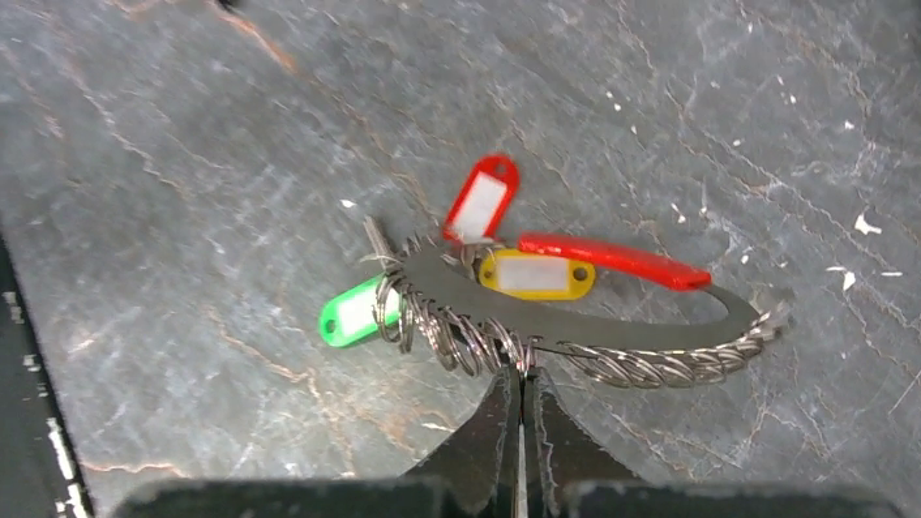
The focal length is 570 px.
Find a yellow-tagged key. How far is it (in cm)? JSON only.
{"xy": [530, 277], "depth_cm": 23.4}
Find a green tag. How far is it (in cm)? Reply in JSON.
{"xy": [346, 325], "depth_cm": 23.8}
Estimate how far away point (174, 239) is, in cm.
26.7
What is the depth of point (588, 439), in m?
0.10
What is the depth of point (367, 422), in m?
0.24
